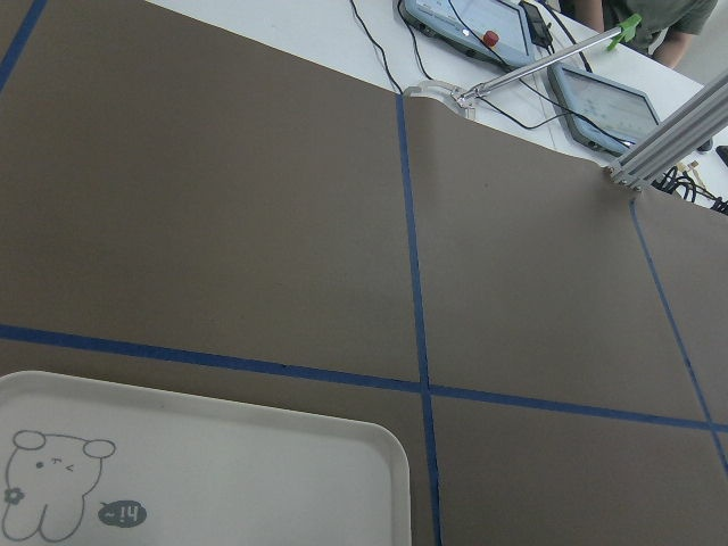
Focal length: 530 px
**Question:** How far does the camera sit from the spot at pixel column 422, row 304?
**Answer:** 533 millimetres

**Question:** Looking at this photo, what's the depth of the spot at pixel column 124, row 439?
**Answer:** 357 millimetres

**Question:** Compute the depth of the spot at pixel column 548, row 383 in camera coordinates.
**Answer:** 555 millimetres

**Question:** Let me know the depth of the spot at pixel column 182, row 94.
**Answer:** 530 millimetres

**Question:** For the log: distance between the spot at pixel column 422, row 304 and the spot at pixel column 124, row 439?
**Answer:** 294 millimetres

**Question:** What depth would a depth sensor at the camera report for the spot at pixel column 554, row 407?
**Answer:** 541 millimetres

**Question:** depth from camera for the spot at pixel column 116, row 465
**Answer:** 348 millimetres

